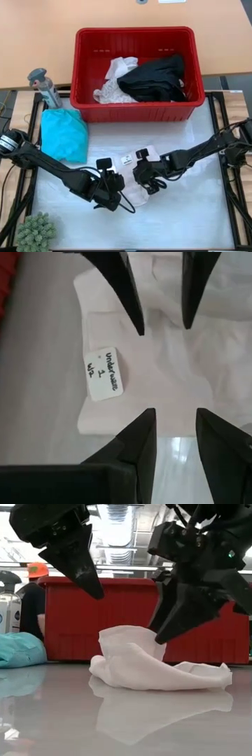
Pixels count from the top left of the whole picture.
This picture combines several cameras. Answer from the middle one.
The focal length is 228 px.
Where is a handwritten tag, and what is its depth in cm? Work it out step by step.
Location: (103, 374)
Endpoints: (99, 350), (106, 398)
Size in pixels = √((106 − 99)² + (398 − 350)²) = 49 px
True size ≈ 4.8 cm
Depth = focal length × true size ÷ size in pixels = 228 × 4.8 ÷ 49 = 22.3 cm
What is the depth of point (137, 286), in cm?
24.8
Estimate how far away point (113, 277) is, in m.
0.128
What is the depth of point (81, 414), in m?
0.208
